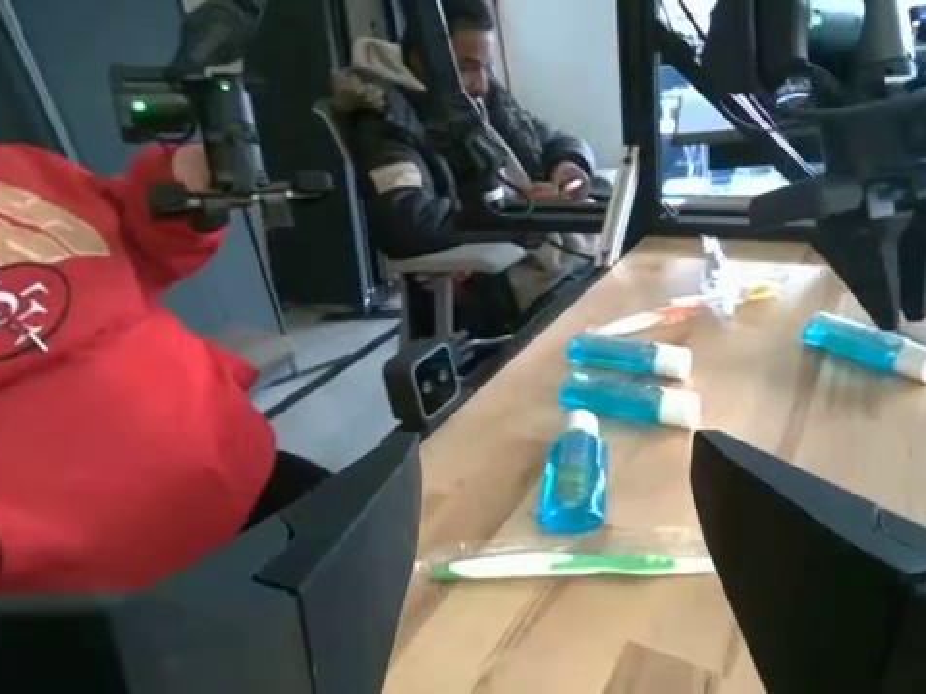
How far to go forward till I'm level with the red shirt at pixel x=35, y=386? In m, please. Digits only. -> 0.266
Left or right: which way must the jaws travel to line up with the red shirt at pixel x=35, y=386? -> left
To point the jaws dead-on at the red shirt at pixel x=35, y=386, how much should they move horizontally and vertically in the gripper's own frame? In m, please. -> left by 0.315; down by 0.109
